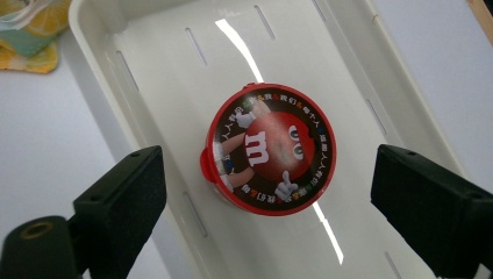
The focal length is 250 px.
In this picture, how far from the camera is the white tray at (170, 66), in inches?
7.6 in

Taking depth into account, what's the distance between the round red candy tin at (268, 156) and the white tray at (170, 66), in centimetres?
12.1 cm

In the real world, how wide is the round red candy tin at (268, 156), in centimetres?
6.3 cm

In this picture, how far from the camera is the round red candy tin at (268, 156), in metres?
0.115 m

